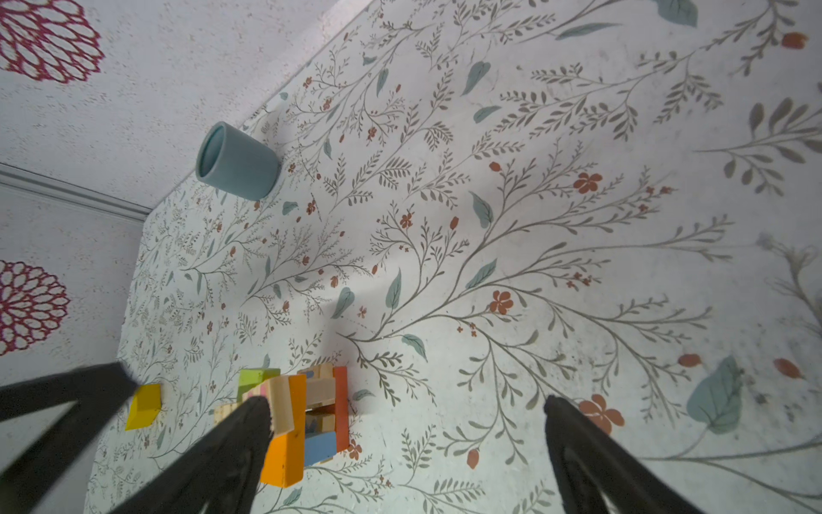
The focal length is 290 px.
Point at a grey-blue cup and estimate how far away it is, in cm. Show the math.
Position in the image: (238, 165)
Edges: (201, 145), (275, 182)
Apparent span = sqrt((275 - 201)^2 + (182 - 145)^2) = 83 px
Actual span: about 10.5 cm
Depth = focal length * actual span / apparent span = 290 * 10.5 / 83 = 36.7 cm
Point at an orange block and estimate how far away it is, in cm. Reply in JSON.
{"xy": [284, 463], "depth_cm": 17.3}
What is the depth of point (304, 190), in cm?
35.6
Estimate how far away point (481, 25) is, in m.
0.260
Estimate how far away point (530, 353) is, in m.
0.180
